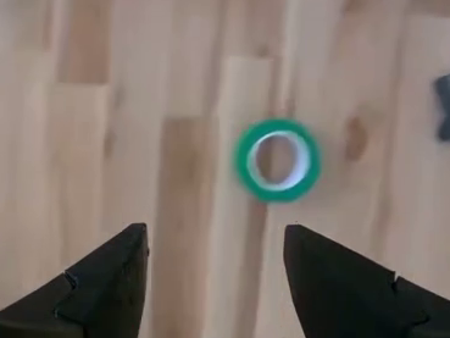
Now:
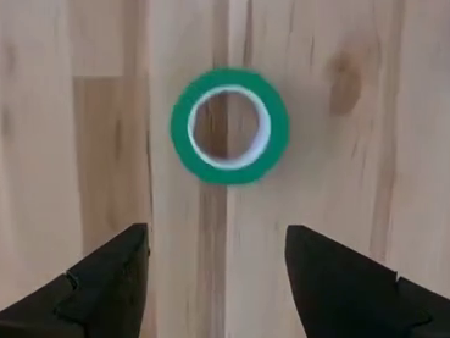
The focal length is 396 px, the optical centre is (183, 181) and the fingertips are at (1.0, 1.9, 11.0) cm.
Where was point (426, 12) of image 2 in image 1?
[412, 94]
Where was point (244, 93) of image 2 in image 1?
[289, 137]
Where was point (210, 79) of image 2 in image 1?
[268, 126]
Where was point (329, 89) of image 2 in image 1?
[346, 141]
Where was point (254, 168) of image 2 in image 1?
[293, 192]
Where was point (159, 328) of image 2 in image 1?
[206, 318]
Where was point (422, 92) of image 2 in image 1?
[409, 148]
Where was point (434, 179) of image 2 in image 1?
[418, 212]
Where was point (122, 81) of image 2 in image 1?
[199, 122]
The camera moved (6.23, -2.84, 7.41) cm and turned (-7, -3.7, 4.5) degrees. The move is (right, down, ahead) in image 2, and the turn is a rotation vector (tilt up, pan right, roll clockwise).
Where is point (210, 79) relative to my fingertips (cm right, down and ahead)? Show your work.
Same point in image 1: (268, 126)
Lens distortion: small
Without the rotation = (268, 126) rotated by (7, 3.7, -4.5) degrees = (291, 66)
Shift in x = 291 - 210 = 81 px
Pixels from centre = 291 - 183 = 108 px
Depth = (focal length × move right - pixels from centre × move ahead) / shift = (396 × 6.23 - 108 × 7.41) / 81 = (2467.08 - 800.28) / 81 = 1666.8 / 81 = 20.6 cm
Right of the camera = (x - centre x) × depth / focal length = (210 - 183) × 20.6 / 396 = 1.4 cm
Down from the camera = (y - centre y) × depth / focal length = (79 - 181) × 20.6 / 396 = -5.3 cm
From the fingertips = (right, down, depth) - fingertips = (1.4, -5.3, 20.6) - (1.0, 1.9, 11.0) = (0.4, -7.2, 9.6) cm
Would the fingertips close on that exact spot? no
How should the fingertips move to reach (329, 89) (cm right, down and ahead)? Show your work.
Same point in image 1: (346, 141)
Lens distortion: small
Without the rotation = (346, 141) rotated by (7, 3.7, -4.5) degrees = (375, 75)
Shift in x = 375 - 329 = 46 px
Pixels from centre = 375 - 183 = 192 px
Depth = (focal length × move right - pixels from centre × move ahead) / shift = (396 × 6.23 - 192 × 7.41) / 46 = (2467.08 - 1422.72) / 46 = 1044.36 / 46 = 22.7 cm
Right of the camera = (x - centre x) × depth / focal length = (329 - 183) × 22.7 / 396 = 8.4 cm
Down from the camera = (y - centre y) × depth / focal length = (89 - 181) × 22.7 / 396 = -5.3 cm
From the fingertips = (right, down, depth) - fingertips = (8.4, -5.3, 22.7) - (1.0, 1.9, 11.0) = (7.4, -7.2, 11.7) cm
Would the fingertips close on that exact spot? no
